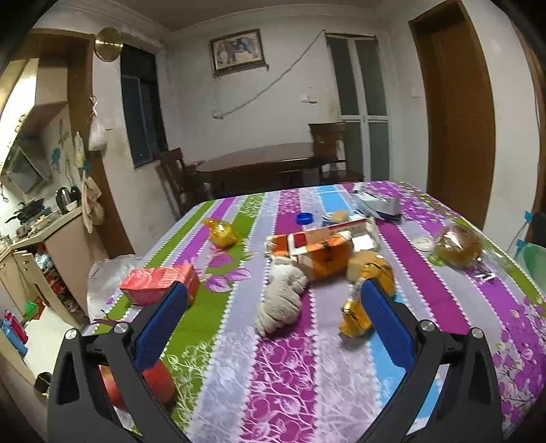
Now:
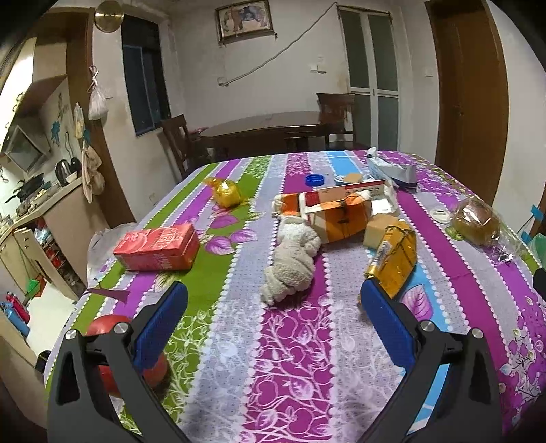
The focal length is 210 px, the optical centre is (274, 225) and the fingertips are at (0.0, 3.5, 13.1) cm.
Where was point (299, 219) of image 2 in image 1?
[287, 260]
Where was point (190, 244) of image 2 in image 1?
[191, 283]
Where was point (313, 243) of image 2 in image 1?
[300, 281]
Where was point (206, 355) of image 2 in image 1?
[208, 379]
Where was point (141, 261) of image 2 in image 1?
[146, 297]
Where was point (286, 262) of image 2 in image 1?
[275, 300]
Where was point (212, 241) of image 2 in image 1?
[211, 279]
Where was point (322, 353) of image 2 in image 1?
[307, 375]
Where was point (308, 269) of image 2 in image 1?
[294, 305]
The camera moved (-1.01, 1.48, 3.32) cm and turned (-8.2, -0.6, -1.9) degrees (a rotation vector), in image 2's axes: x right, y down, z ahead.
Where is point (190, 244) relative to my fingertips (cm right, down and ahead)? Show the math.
Match in image 1: (191, 283)
Lens distortion: small
Without the rotation = (191, 283) rotated by (8.2, 0.6, 1.9) degrees = (194, 249)
Parallax in y = 249 - 244 = 5 px, too small to triangulate
Estimated depth ≈ 25.9 cm
Right of the camera ≈ -11.1 cm
Down from the camera ≈ 2.5 cm
Offset = (right, down, depth) - fingertips = (-11.1, 2.5, 25.9) - (0.0, 3.5, 13.1) = (-11.1, -1.0, 12.8) cm
Between the fingers? no
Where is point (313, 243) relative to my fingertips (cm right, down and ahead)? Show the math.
Match in image 1: (300, 281)
Lens distortion: small
Without the rotation = (300, 281) rotated by (8.2, 0.6, 1.9) degrees = (300, 251)
Parallax in x = 300 - 313 = -13 px
Pixels from centre = 300 - 274 = 26 px
Depth = (focal length · move right - pixels from centre · move ahead) / parallax = (210 · (-1.01) - 26 · 3.32) / (-13) = (-212.1 - 86.32) / (-13) = -298.42 / (-13) = 23.0 cm
Right of the camera = (x - centre x) · depth / focal length = (313 - 274) · 23.0 / 210 = 4.3 cm
Down from the camera = (y - centre y) · depth / focal length = (243 - 225) · 23.0 / 210 = 2.0 cm
Offset = (right, down, depth) - fingertips = (4.3, 2.0, 23.0) - (0.0, 3.5, 13.1) = (4.3, -1.5, 9.9) cm
Between the fingers? no
